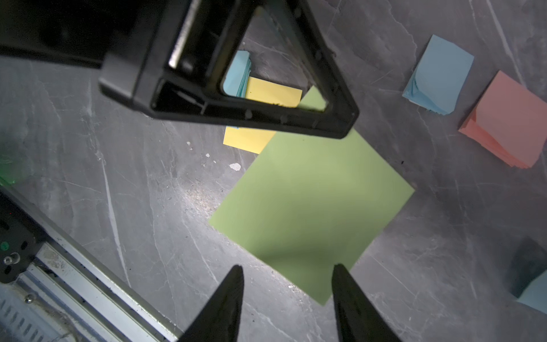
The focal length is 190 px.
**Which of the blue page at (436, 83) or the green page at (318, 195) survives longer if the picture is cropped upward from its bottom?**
the blue page

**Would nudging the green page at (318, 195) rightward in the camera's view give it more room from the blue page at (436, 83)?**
no

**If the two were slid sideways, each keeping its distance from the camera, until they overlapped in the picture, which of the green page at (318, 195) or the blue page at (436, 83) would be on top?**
the green page

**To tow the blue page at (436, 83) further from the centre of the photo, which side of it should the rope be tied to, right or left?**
right

